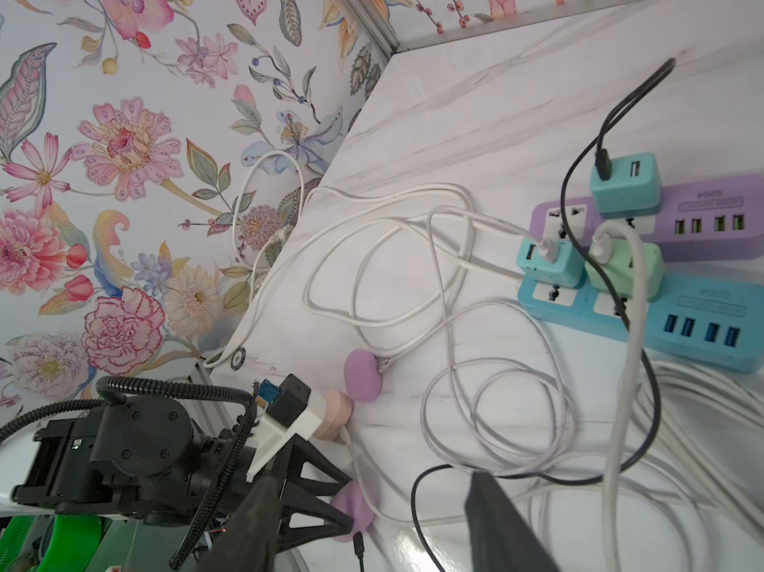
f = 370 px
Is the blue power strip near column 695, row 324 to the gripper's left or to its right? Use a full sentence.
Measured against the claw, the blue power strip near column 695, row 324 lies right.
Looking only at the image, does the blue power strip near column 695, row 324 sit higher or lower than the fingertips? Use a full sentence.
In the image, the blue power strip near column 695, row 324 appears higher than the fingertips.
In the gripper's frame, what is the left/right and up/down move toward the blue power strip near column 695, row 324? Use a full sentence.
To center the blue power strip near column 695, row 324 on the tool axis, the gripper moves 224 millimetres to the right and 43 millimetres down.
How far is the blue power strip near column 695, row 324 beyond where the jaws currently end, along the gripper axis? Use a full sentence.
The forward offset of the blue power strip near column 695, row 324 from the gripper's fingertips along the gripper's axis is 156 millimetres.
